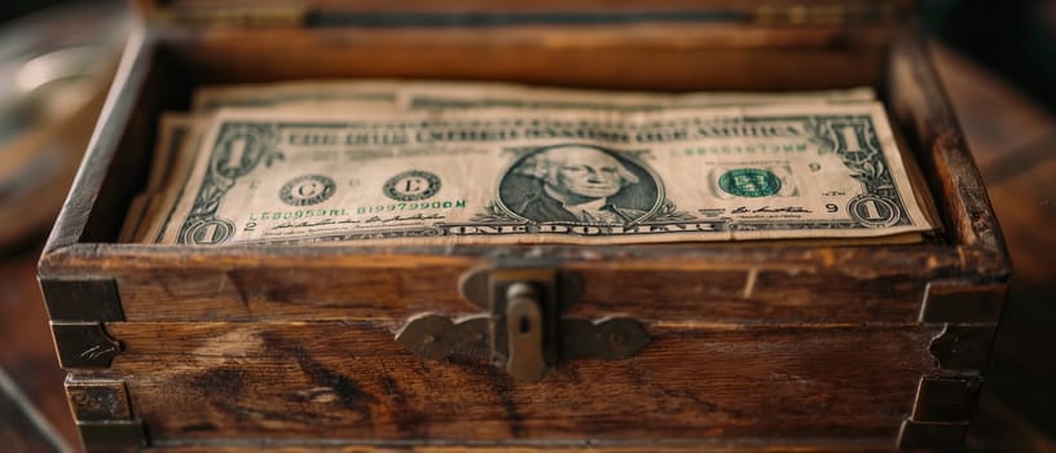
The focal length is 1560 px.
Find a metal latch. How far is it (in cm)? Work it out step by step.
Position in the image: (523, 325)
Opposite edges: (409, 322), (645, 330)
Span in pixels = √((645 - 409)² + (330 - 322)²) = 236 px
True span ≈ 4.5 cm
Depth = focal length × true span / span in pixels = 1560 × 4.5 / 236 = 29.7 cm
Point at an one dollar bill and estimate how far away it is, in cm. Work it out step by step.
Position in the image: (548, 174)
Opposite edges: (179, 193), (903, 174)
Span in pixels = √((903 - 179)² + (193 - 174)²) = 724 px
True span ≈ 15.5 cm
Depth = focal length × true span / span in pixels = 1560 × 15.5 / 724 = 33.4 cm
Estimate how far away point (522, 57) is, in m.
0.365
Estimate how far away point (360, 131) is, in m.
0.352
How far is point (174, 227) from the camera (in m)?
0.321
